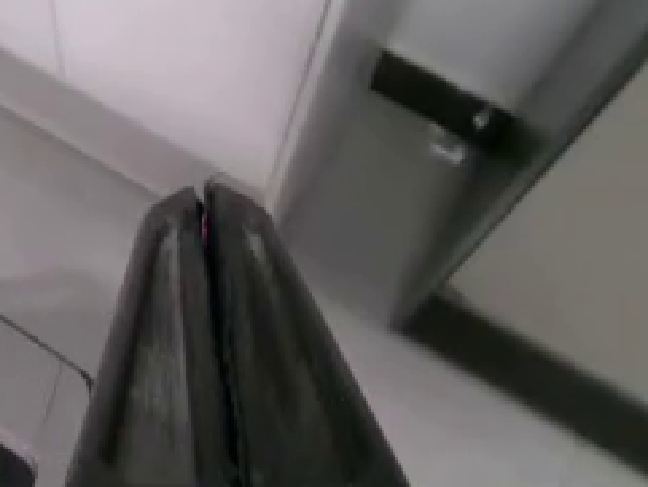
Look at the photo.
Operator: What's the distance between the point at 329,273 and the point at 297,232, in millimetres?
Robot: 55 millimetres.
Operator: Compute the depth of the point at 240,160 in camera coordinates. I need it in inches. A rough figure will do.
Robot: 31 inches.
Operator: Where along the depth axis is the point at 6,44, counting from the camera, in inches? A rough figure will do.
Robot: 31 inches.
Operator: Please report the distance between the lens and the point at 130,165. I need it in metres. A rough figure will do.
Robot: 0.90 metres.
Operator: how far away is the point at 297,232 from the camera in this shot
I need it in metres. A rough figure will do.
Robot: 0.93 metres.
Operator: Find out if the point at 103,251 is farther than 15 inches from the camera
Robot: Yes.
